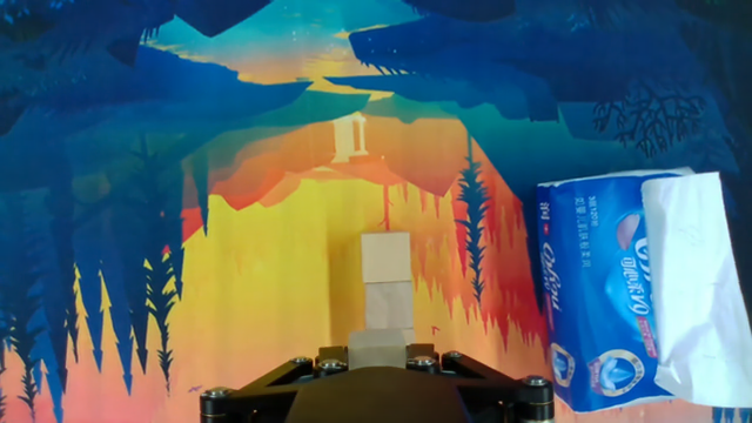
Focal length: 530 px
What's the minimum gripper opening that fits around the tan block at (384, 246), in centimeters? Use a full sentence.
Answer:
From the image, the width of the tan block at (384, 246) is estimated at 2.8 cm.
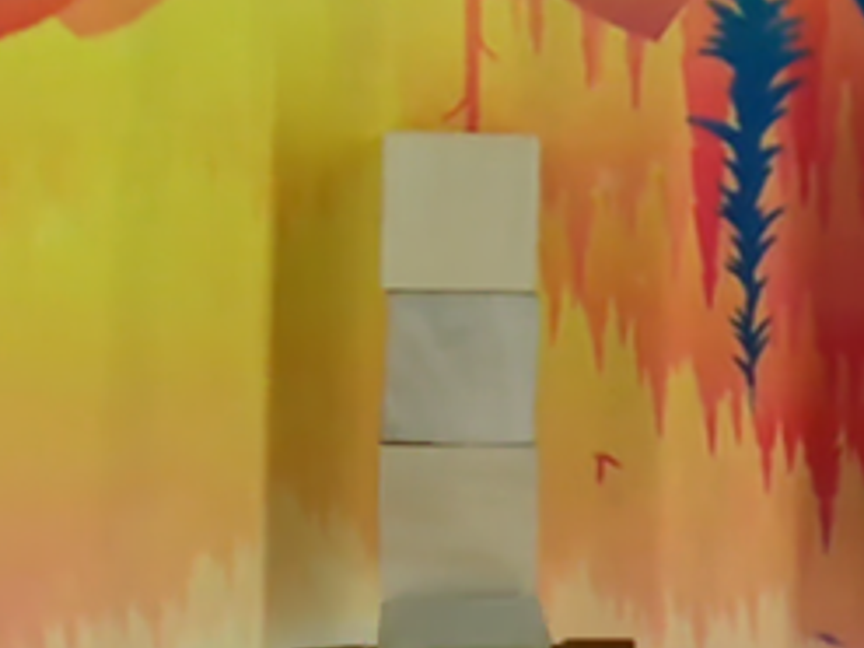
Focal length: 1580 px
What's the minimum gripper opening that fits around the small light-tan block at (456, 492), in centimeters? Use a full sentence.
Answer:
From the image, the width of the small light-tan block at (456, 492) is estimated at 2.9 cm.
